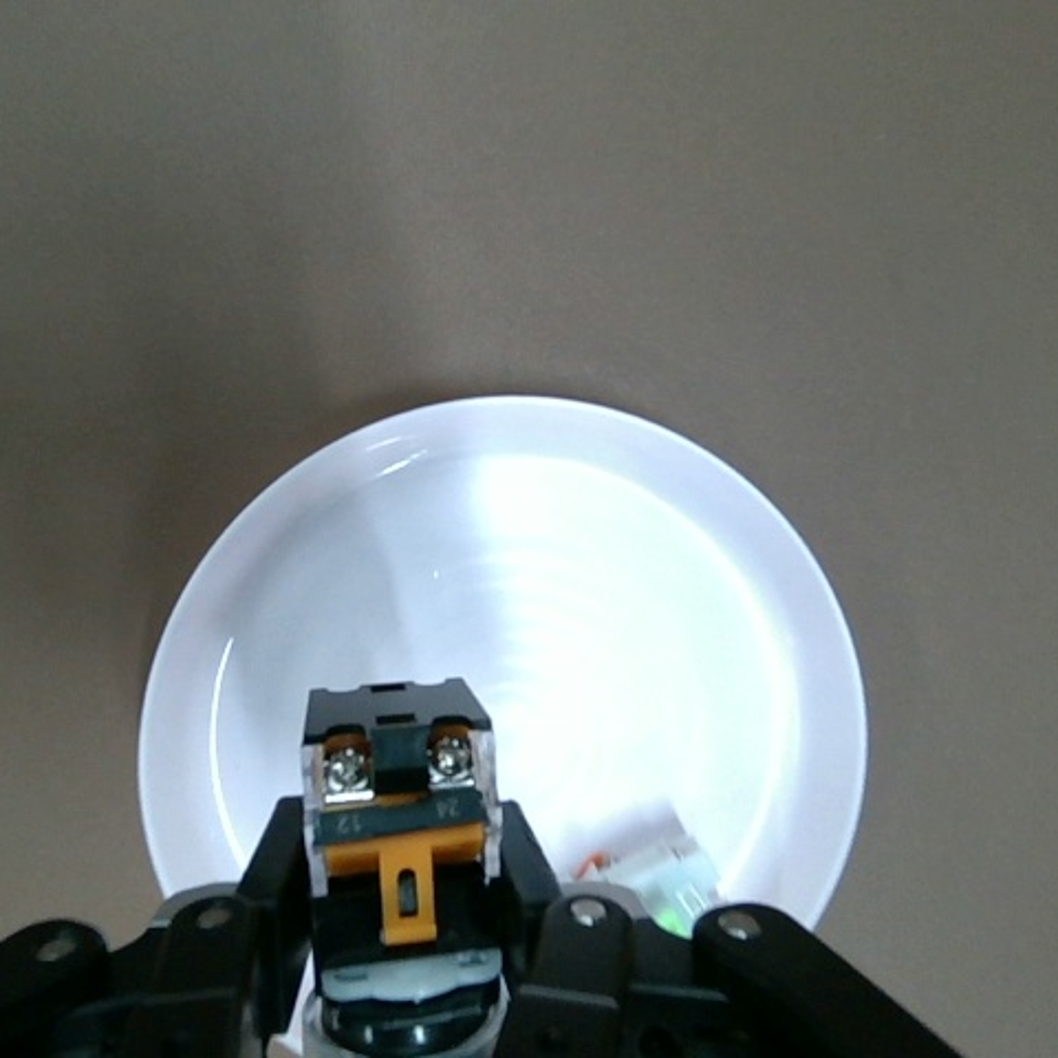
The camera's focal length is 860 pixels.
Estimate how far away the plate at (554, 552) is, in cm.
21.7
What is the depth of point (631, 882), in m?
0.22
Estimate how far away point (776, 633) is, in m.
0.23
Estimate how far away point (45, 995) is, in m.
0.10
